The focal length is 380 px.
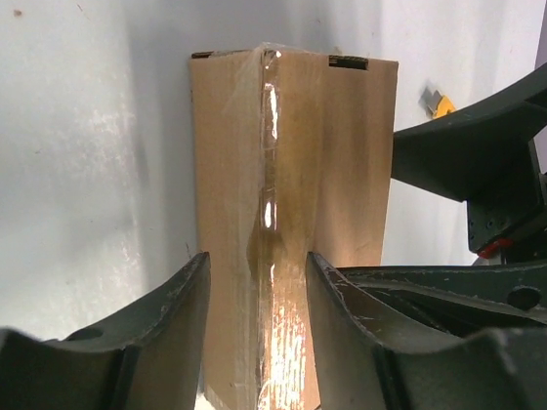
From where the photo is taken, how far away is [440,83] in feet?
1.137

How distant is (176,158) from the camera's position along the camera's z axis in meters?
0.168

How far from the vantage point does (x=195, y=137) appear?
17.0 cm

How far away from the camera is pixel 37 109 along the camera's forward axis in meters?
0.124

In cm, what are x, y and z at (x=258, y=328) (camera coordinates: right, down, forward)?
(-0.6, 5.0, 15.3)

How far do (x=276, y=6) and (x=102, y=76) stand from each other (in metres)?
0.093

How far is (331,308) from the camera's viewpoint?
0.097 m

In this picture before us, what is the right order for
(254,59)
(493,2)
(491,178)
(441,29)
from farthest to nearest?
(493,2), (441,29), (491,178), (254,59)

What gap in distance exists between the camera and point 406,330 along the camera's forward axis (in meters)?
0.075

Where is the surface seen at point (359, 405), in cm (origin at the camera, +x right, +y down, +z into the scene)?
(1.6, 3.8, 7.2)

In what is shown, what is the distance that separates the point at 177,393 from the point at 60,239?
80 mm

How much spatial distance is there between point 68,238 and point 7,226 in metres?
0.021

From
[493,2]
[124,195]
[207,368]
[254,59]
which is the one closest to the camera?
[254,59]

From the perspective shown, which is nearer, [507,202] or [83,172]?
[83,172]

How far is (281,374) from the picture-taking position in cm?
16.7

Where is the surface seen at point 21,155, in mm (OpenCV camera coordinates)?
(-83, -16, 123)

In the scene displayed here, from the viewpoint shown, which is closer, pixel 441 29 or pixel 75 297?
pixel 75 297

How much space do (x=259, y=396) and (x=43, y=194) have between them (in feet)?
0.381

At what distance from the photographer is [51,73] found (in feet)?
0.409

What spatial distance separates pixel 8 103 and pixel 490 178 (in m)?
0.230

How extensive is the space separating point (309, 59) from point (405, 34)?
175mm

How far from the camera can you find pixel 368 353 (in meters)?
0.064

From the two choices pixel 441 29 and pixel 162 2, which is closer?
pixel 162 2
